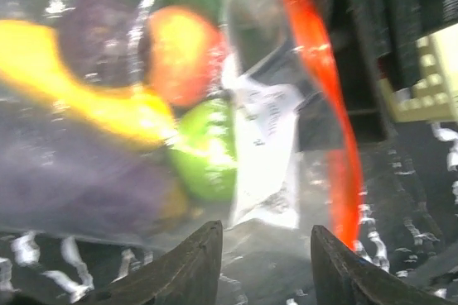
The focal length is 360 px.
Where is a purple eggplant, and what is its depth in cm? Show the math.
Position in the image: (26, 170)
Endpoints: (49, 233), (62, 119)
Size in pixels = sqrt((62 - 49)^2 + (233 - 119)^2) = 115 px
Physical size ≈ 6.6 cm
Depth = focal length * physical size / size in pixels = 360 * 6.6 / 115 = 20.7 cm
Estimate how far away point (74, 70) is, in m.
0.210
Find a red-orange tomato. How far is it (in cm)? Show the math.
Position in the image: (187, 50)
Endpoints: (187, 9), (187, 107)
Size in pixels = 107 - 9 = 98 px
Physical size ≈ 6.0 cm
Depth = focal length * physical size / size in pixels = 360 * 6.0 / 98 = 22.0 cm
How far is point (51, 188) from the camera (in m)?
0.193
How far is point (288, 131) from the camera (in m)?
0.200
